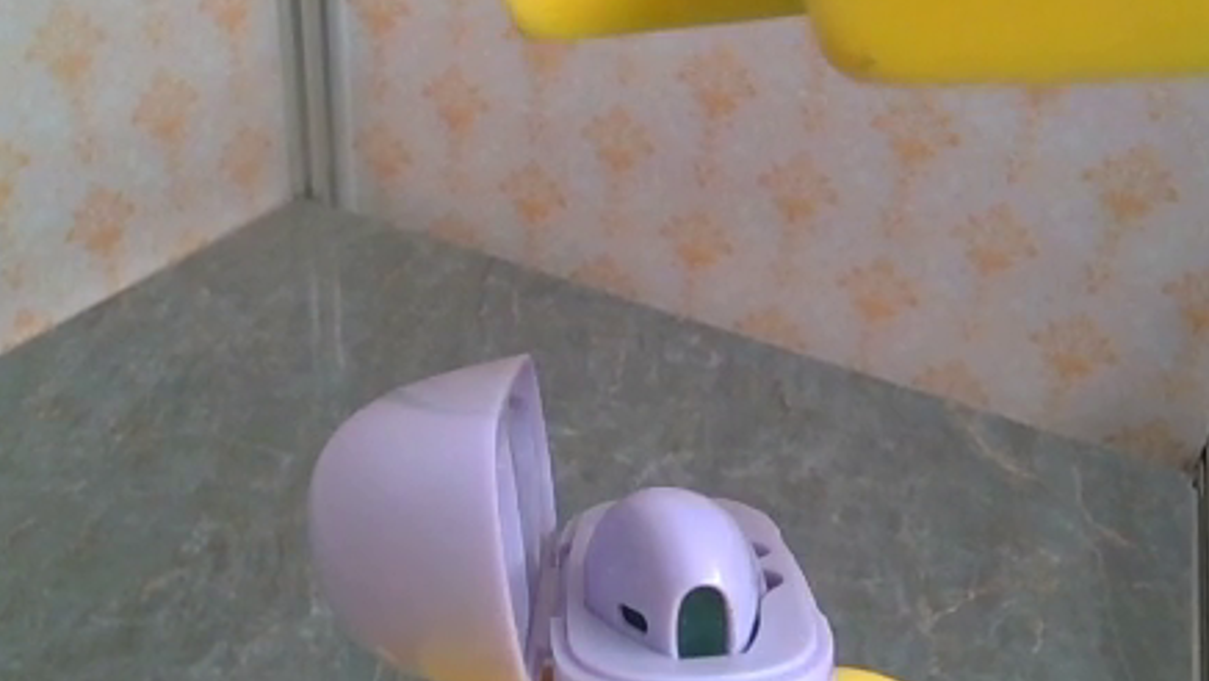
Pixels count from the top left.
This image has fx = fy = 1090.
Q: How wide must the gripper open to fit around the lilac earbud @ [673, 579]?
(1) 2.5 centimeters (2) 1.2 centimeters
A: 2
